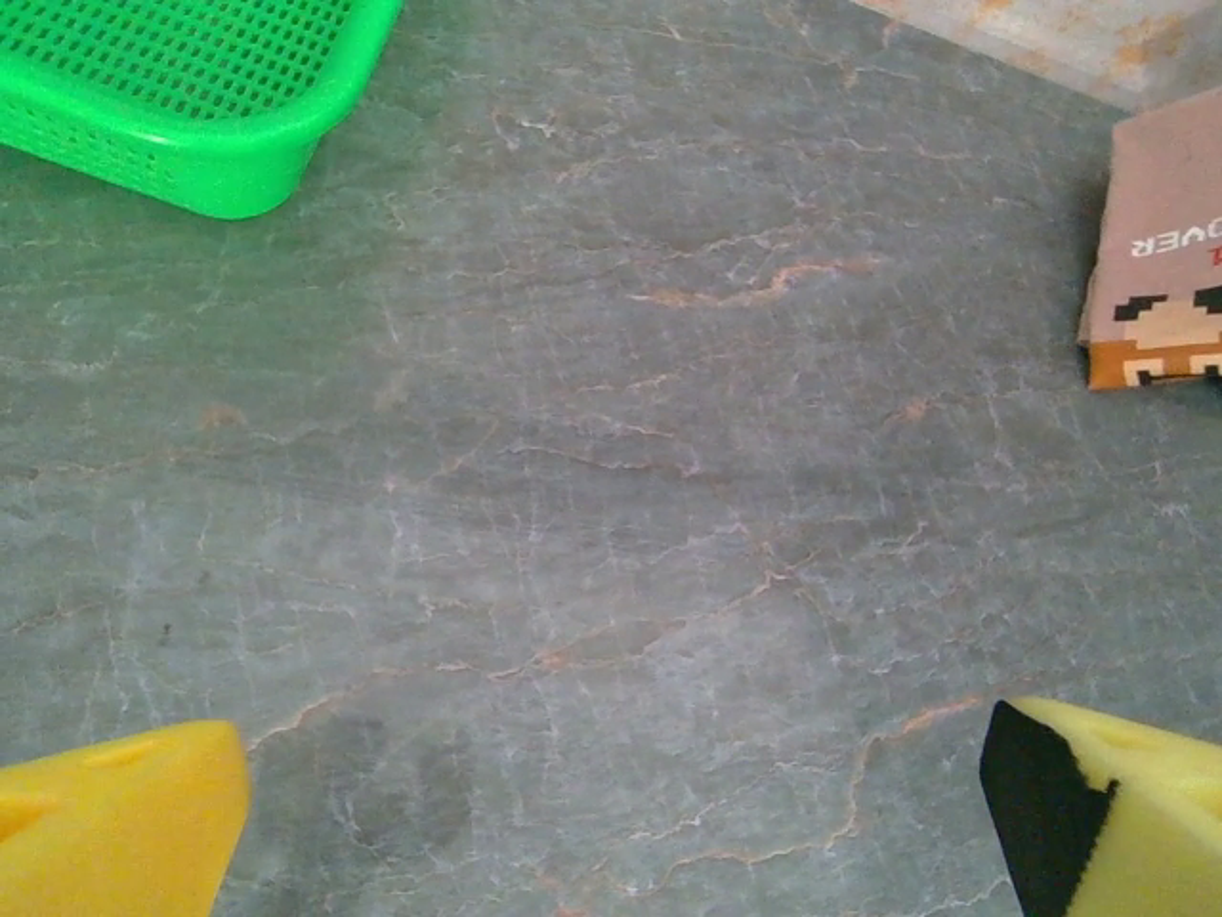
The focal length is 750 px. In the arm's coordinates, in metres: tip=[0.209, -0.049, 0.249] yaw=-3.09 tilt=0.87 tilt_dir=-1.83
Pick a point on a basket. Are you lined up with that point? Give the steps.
Basket: pixel (184, 71)
Where the gripper would land if lowered vertically: (417, 740)
Gap right in the picture ≈ -0.141 m
Gap up in the picture ≈ 0.314 m
Picture right, in the arm's axes = (cos(yaw), sin(yaw)) = (cos(-3.09), sin(-3.09)) = (-0.999, -0.052)
Picture up, in the arm's axes = (-sin(yaw), cos(yaw)) = (0.052, -0.999)
Move = gap right · picture right + gap up · picture up = -0.141 · (-0.999, -0.052) + 0.314 · (0.052, -0.999) = (0.157, -0.306) m
Target = tip + move = (0.209, -0.049) + (0.157, -0.306) = (0.366, -0.355) m
Distance to move = √(0.157² + (-0.306)²) = 0.344 m
Lined up (within 0.02 m)? 0.344 ≥ 0.02, so no
